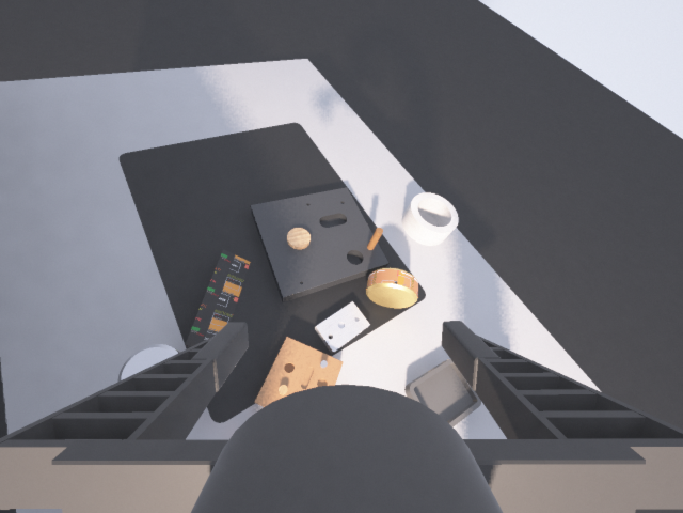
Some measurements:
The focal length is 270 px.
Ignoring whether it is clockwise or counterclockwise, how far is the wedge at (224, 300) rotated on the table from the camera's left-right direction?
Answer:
84°
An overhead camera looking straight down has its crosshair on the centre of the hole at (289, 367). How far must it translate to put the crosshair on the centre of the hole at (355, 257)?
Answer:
21.7cm
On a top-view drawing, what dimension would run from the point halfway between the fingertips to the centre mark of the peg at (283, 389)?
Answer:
2.5cm
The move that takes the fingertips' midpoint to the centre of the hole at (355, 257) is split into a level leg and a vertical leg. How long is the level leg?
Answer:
23.0cm
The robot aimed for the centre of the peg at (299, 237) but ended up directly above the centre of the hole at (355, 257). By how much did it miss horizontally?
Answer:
10.8cm
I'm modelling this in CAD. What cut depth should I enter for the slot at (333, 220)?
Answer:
1.5cm
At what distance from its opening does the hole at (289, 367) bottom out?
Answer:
0.9cm
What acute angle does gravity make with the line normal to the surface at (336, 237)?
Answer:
0°
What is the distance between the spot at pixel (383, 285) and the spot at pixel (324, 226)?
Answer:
18.6cm
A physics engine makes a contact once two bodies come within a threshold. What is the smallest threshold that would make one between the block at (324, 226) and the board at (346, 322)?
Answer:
4.2cm
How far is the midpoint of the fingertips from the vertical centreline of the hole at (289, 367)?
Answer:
2.9cm
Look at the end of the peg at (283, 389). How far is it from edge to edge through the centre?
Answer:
1.2cm
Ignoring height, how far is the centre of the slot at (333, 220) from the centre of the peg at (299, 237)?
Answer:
8.3cm
